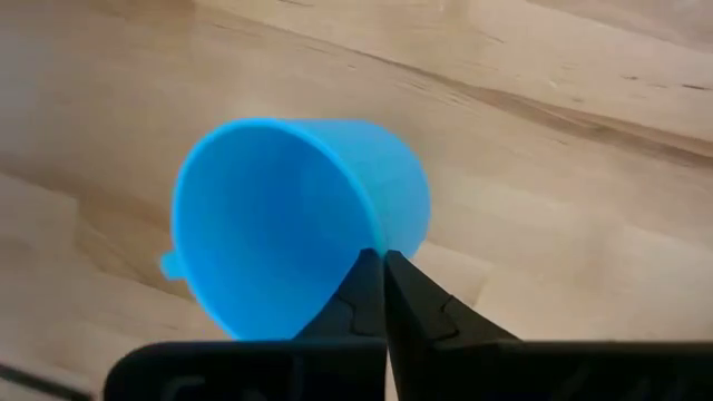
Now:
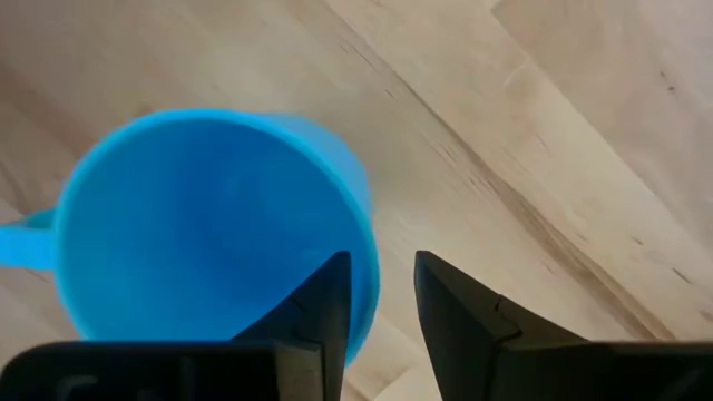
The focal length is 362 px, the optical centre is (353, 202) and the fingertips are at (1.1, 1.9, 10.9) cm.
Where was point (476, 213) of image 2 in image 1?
[471, 125]
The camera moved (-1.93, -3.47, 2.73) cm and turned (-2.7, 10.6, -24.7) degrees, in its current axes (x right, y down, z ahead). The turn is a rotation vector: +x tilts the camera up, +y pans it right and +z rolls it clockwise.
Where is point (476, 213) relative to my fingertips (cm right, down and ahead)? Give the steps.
Match in image 1: (471, 125)
Lens distortion: small
Without the rotation = (471, 125) rotated by (2.7, -10.6, 24.7) degrees = (427, 152)
Disparity in y = 152 − 213 = -61 px
Pixels from centre = 152 − 202 = -50 px
Depth = (focal length × move down − pixels from centre × move ahead) ÷ disparity = (362 × (-3.47) − (-50) × 2.73) ÷ (-61) = (-1256.14 − (-136.5)) ÷ (-61) = -1119.64 ÷ (-61) = 18.4 cm
Right of the camera = (x − centre x) × depth ÷ focal length = (476 − 353) × 18.4 ÷ 362 = 6.3 cm
Down from the camera = (y − centre y) × depth ÷ focal length = (213 − 202) × 18.4 ÷ 362 = 0.6 cm
From the fingertips = (right, down, depth) − fingertips = (6.3, 0.6, 18.4) − (1.1, 1.9, 10.9) = (5.2, -1.3, 7.5) cm
Is that point where the fingertips would close? no
